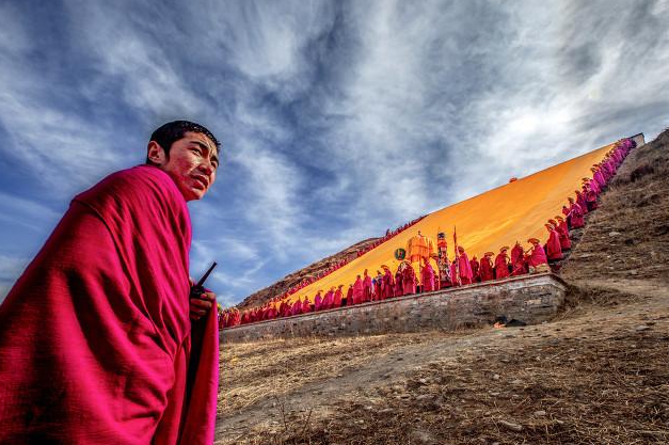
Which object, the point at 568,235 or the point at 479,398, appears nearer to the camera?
the point at 479,398

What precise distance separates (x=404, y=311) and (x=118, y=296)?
33.9 ft

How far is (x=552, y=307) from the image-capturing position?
311 inches

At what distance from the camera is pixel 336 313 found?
12851 mm

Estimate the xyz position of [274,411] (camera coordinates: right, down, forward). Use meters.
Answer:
(-0.80, 2.55, 4.56)

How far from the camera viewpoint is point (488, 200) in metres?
27.7

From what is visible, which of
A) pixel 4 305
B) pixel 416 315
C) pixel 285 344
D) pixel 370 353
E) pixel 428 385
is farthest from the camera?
pixel 285 344

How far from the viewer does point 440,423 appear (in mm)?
3077

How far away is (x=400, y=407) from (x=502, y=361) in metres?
1.74

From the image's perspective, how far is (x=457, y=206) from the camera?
31.7 m

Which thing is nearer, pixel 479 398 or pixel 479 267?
pixel 479 398

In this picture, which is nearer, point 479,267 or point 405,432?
point 405,432

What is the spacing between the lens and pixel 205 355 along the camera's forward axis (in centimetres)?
177

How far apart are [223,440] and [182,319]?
121 inches

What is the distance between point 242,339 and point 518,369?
628 inches

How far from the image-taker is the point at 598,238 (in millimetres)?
12938

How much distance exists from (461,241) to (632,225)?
7.84 m

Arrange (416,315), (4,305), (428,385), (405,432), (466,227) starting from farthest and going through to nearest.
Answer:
(466,227), (416,315), (428,385), (405,432), (4,305)

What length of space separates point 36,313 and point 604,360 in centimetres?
488

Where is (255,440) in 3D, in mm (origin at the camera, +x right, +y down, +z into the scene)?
(-821, 2271, 3523)

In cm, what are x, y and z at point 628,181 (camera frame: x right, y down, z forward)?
(1689, -231, 1929)

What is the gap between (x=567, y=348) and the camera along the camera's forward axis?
4.46m

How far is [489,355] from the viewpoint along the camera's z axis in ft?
15.9
